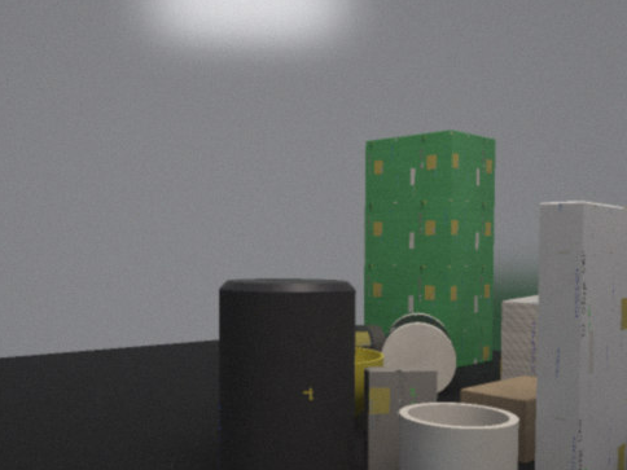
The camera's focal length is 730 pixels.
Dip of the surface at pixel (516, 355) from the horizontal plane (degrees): 90
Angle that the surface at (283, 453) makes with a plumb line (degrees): 0
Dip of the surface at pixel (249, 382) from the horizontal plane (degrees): 90
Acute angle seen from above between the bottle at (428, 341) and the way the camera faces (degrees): 8
